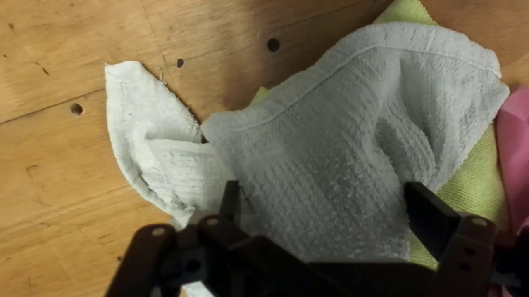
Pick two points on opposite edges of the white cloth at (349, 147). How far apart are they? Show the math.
Real size: about 25.2 cm
Edges: (128, 180), (486, 127)
Size in the image = sqrt((486 - 128)^2 + (180 - 127)^2) = 362 px
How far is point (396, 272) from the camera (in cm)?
9.1
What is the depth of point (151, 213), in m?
0.263
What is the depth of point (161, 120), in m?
0.235
